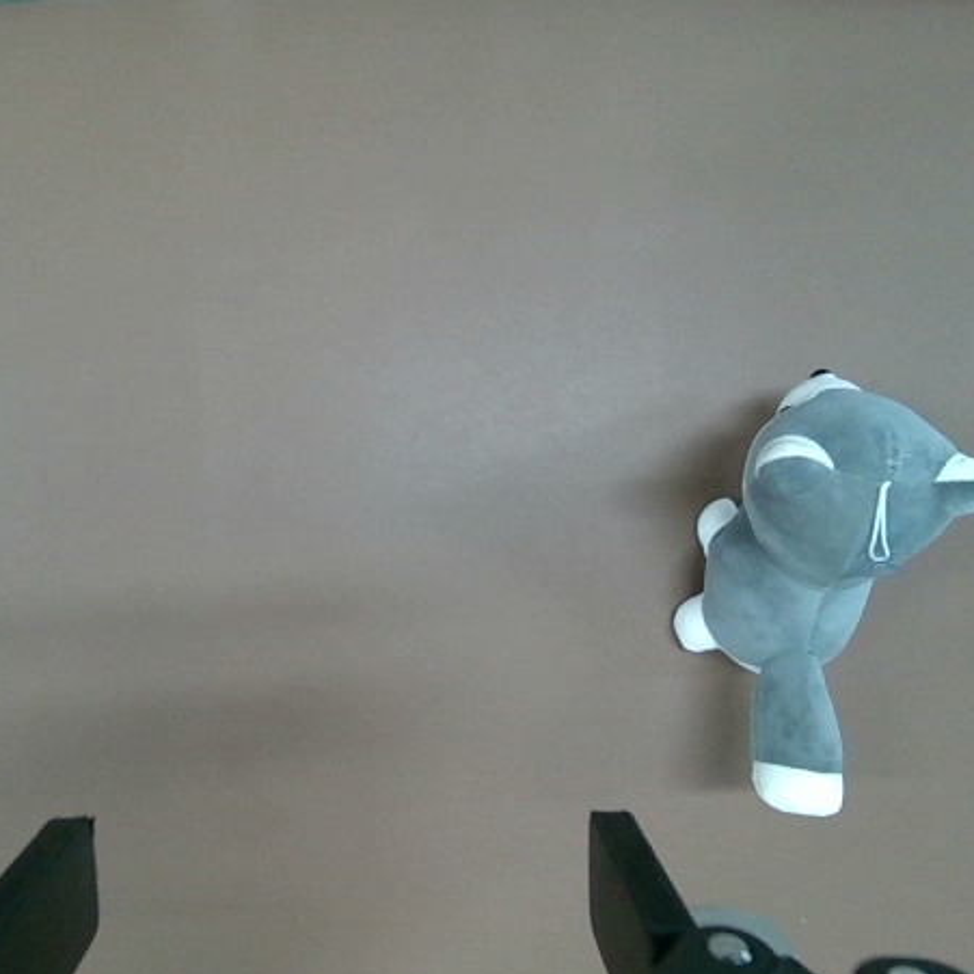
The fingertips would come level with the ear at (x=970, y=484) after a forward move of 11.8 inches.
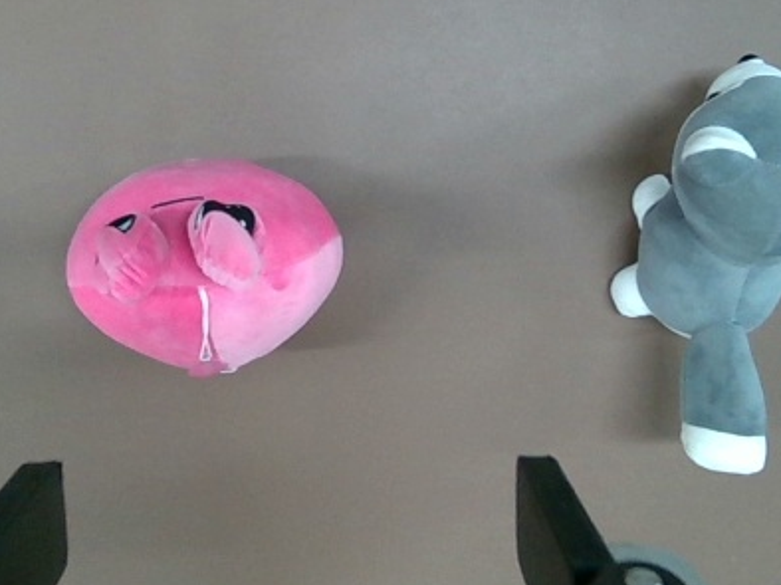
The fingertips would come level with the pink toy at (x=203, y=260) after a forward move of 10.7 inches.
